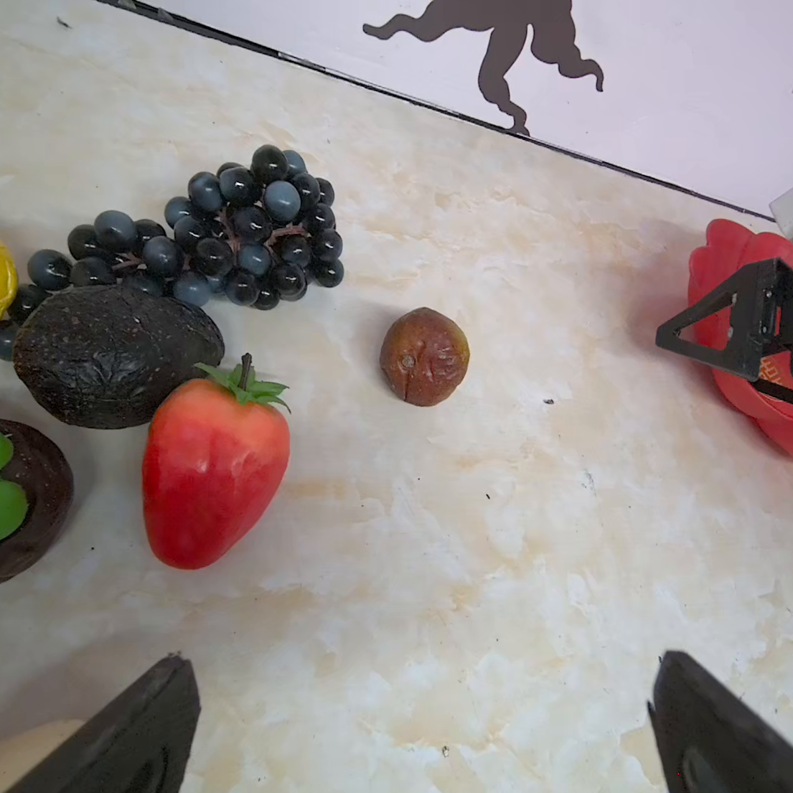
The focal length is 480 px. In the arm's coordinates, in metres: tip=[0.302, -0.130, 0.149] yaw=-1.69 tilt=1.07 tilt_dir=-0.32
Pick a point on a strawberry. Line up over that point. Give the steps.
Strawberry: at (211, 470)
Spot straight below the gripper: (311, 714)
Offset right in the image ≈ -0.056 m
Offset up in the image ≈ 0.078 m
Image right, in the arm's axes = (cos(yaw), sin(yaw)) = (cos(-1.69), sin(-1.69)) = (-0.119, -0.993)
Image up, in the arm's axes = (-sin(yaw), cos(yaw)) = (0.993, -0.119)
Move = offset right · image right + offset up · image up = -0.056 · (-0.119, -0.993) + 0.078 · (0.993, -0.119) = (0.084, 0.046) m
Target = tip + move = (0.302, -0.130) + (0.084, 0.046) = (0.386, -0.084) m
Length of the move = √(0.084² + 0.046²) = 0.096 m
Already lined up (within 0.02 m)? 0.096 ≥ 0.02, so no
